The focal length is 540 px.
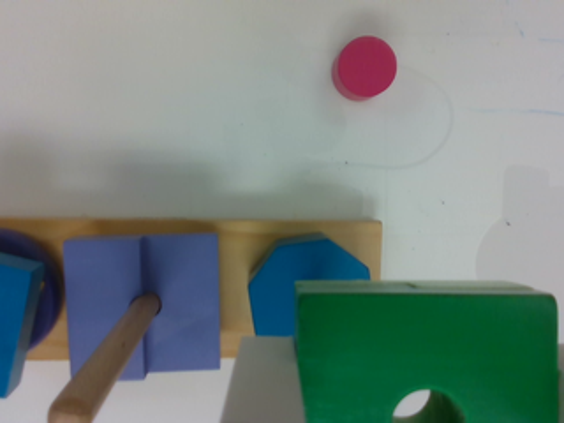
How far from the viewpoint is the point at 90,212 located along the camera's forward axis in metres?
0.339

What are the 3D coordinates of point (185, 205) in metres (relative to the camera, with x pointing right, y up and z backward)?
(-0.061, 0.003, -0.341)

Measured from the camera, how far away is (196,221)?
33.3 cm

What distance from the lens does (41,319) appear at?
1.013 feet

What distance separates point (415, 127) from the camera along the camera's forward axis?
34.5 centimetres

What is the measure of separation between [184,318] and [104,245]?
0.190ft

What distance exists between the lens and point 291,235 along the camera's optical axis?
32.9 cm

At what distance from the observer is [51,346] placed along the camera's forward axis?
321 millimetres

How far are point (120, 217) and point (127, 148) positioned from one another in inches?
1.70

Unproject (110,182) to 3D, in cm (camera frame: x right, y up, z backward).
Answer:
(-10.8, 1.7, -33.8)

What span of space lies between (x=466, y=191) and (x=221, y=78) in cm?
17.2

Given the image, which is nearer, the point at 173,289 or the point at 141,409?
the point at 173,289

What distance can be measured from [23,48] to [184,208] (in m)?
0.135

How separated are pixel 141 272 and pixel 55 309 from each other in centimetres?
6.5

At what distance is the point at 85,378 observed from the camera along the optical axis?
0.190 meters

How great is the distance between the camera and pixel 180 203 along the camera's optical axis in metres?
0.341

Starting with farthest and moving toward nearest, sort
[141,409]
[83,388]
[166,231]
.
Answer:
[141,409], [166,231], [83,388]

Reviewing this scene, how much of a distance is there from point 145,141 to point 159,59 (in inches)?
2.02

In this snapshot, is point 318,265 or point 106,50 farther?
point 106,50

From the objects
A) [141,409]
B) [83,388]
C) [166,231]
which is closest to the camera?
[83,388]

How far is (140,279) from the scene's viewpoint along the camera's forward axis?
28.7 centimetres

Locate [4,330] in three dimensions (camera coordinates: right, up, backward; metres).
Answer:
(-0.137, -0.059, -0.268)

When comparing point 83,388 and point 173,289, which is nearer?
point 83,388
